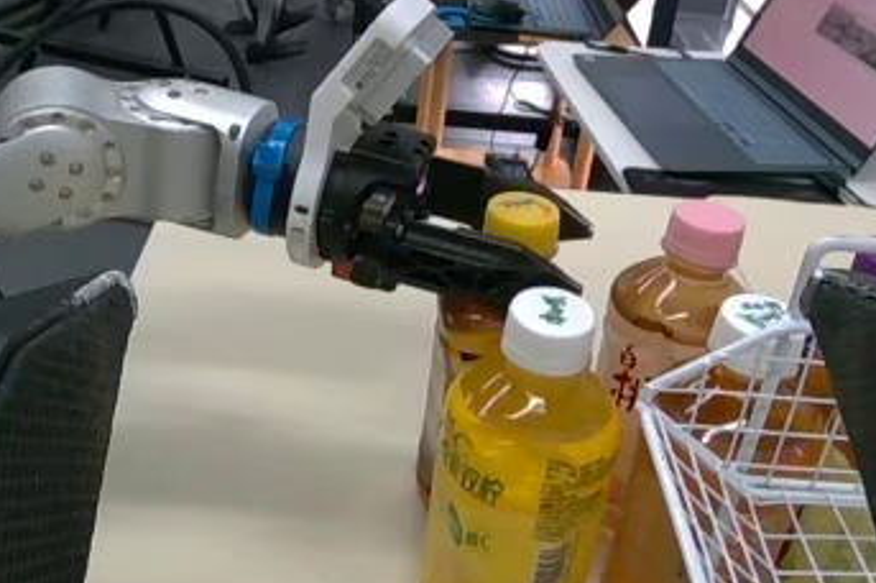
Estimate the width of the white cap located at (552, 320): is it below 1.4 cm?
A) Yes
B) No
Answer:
B) No
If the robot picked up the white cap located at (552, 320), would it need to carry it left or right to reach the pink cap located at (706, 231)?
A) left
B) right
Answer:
B) right
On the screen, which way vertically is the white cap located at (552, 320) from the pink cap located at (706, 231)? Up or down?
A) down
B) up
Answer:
A) down
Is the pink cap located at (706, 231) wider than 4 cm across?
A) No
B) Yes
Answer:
A) No
